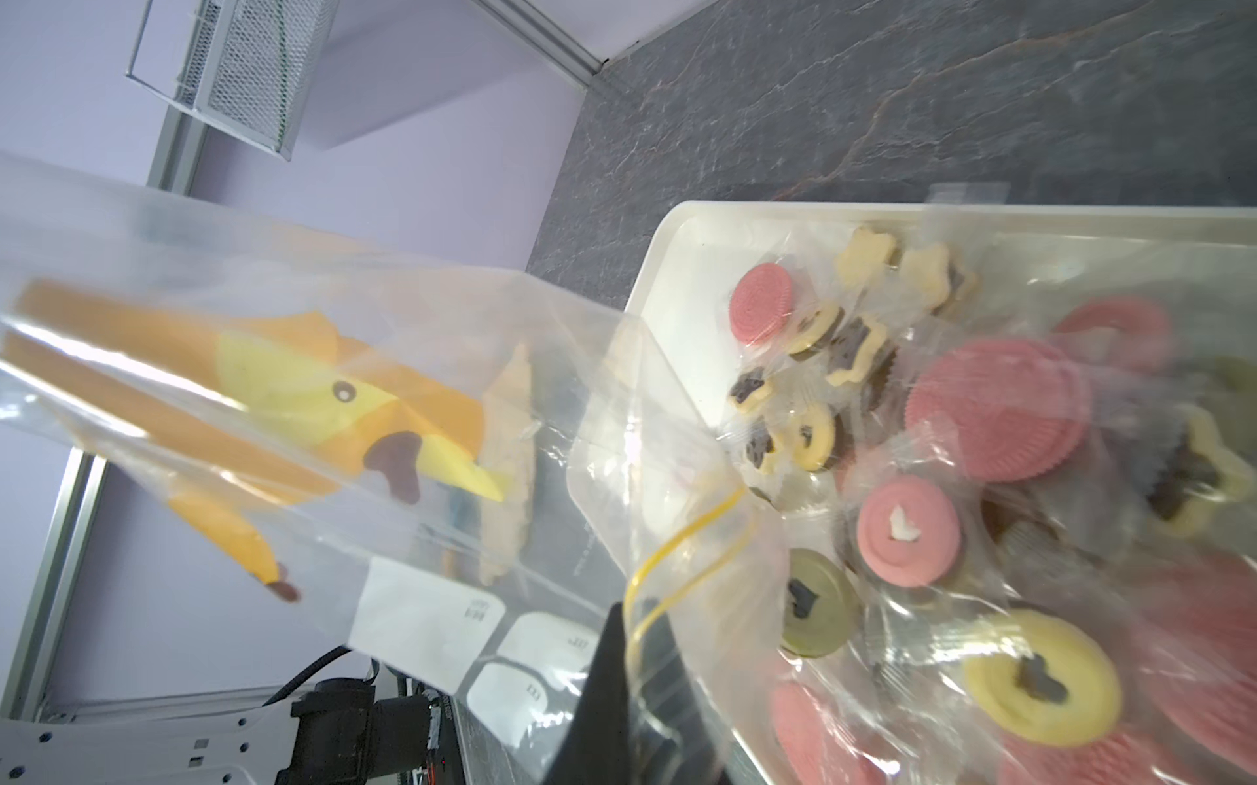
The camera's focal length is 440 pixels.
Q1. the depth at the pink cookie at (910, 524)? Report lengths in m. No need to be exact. Format: JSON
A1. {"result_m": 0.13}

Q2. I'm about to grab the pink cookie at (910, 524). How wide is it? Report lengths in m. No need to be exact. Format: JSON
A2. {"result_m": 0.03}

